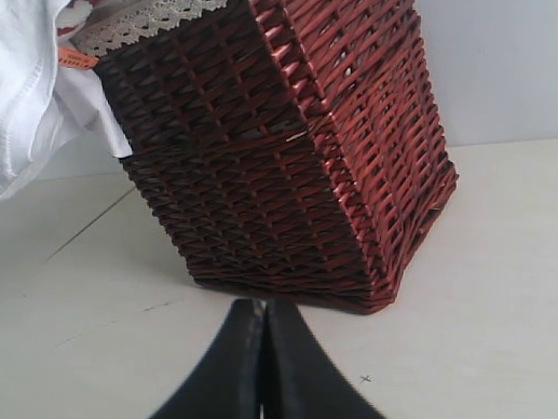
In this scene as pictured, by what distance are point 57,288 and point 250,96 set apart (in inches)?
21.28

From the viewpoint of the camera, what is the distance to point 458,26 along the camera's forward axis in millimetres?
601

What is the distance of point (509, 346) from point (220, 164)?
0.926ft

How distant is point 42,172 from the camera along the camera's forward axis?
4.374 ft

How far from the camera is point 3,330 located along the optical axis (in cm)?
76.6

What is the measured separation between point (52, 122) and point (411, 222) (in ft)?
1.244

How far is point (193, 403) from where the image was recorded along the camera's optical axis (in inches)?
3.00

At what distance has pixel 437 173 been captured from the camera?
0.600 m

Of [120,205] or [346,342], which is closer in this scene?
[346,342]

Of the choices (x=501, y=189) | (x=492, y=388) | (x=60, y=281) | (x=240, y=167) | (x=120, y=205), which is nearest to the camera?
(x=492, y=388)

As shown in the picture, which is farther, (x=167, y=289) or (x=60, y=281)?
(x=60, y=281)

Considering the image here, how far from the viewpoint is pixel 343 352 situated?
48.3 cm

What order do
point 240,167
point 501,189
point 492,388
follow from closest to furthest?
1. point 492,388
2. point 240,167
3. point 501,189

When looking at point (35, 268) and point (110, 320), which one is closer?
point (110, 320)

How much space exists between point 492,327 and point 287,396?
1.338ft

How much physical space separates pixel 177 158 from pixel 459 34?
34.8 cm

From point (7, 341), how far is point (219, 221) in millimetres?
400

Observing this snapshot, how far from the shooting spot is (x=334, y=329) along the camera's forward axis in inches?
20.09

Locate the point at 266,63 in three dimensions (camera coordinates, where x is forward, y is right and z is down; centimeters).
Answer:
(39.9, -1.0, -11.1)

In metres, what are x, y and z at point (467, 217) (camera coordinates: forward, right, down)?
(0.576, 0.200, 0.008)

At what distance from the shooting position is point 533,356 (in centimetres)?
40.8

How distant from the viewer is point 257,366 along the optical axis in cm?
9.1

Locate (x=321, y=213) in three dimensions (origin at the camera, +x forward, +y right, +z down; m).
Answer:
(0.466, 0.037, 0.003)
